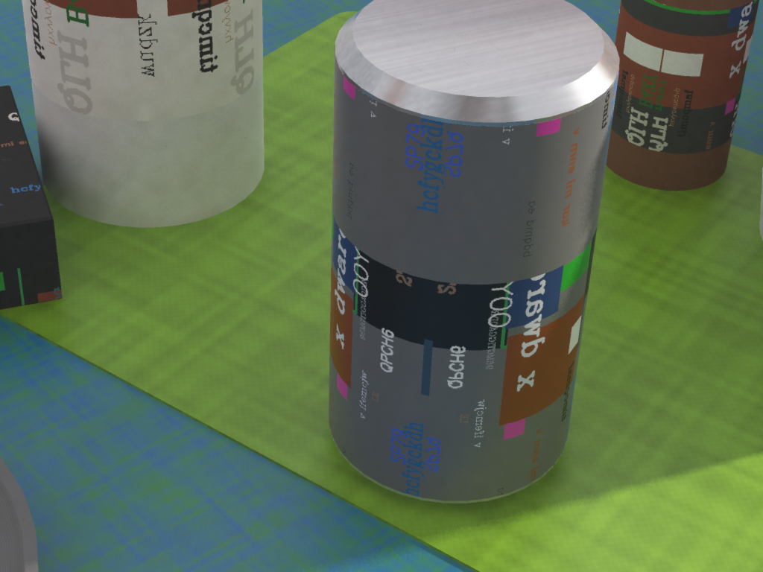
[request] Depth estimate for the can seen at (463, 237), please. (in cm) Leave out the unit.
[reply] 35.1
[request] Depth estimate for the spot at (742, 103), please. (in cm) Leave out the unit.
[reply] 58.5
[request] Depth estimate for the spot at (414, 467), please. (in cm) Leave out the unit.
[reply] 39.6
